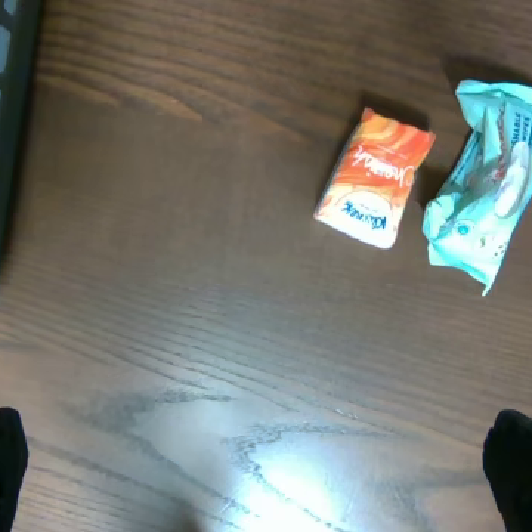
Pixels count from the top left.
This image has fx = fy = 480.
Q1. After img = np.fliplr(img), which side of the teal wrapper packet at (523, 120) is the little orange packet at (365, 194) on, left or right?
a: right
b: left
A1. a

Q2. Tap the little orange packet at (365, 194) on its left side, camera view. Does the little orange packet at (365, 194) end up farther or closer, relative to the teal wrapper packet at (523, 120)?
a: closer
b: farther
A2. a

